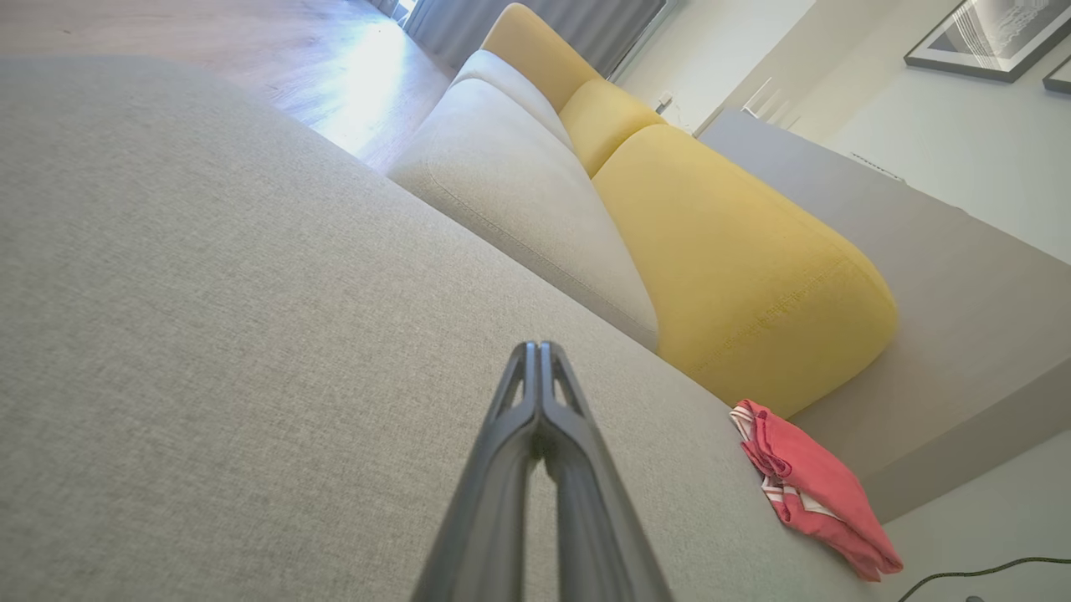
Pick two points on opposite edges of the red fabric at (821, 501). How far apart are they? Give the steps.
Physical size ≈ 22.5 cm
Edge pixels: (751, 431), (893, 573)
Size in the image = √((893 - 751)² + (573 - 431)²) = 201 px
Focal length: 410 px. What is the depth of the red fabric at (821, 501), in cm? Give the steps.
Depth = focal length × physical size / size in the image = 410 × 22.5 / 201 = 45.9 cm
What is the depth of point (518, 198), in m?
0.679
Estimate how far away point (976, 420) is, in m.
0.634
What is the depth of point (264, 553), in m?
0.143
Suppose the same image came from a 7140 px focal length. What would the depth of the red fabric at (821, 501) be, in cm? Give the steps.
Depth = focal length × physical size / size in the image = 7140 × 22.5 / 201 = 799.3 cm
